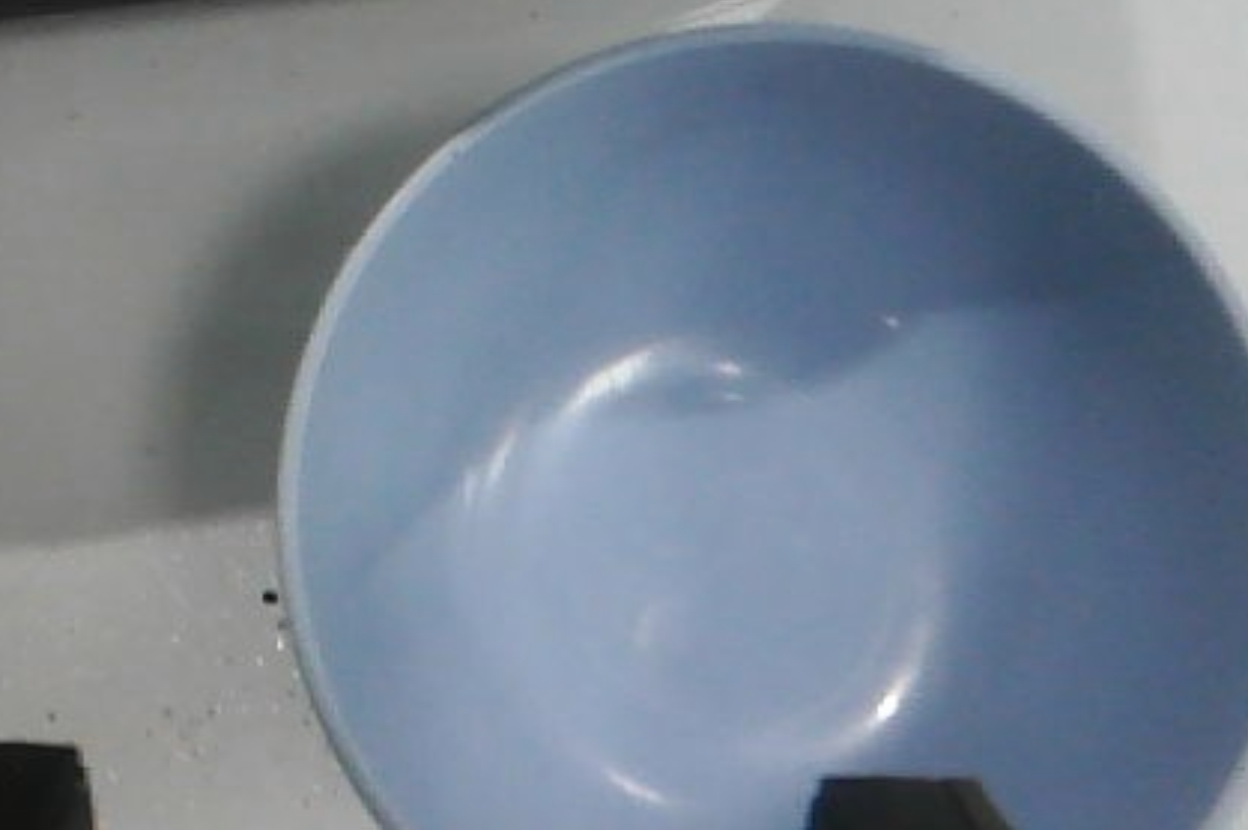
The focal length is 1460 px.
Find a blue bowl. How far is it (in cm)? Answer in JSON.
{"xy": [771, 428], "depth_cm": 25.6}
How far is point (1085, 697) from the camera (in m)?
0.217
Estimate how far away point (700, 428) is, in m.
0.257
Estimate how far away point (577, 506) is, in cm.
25.5
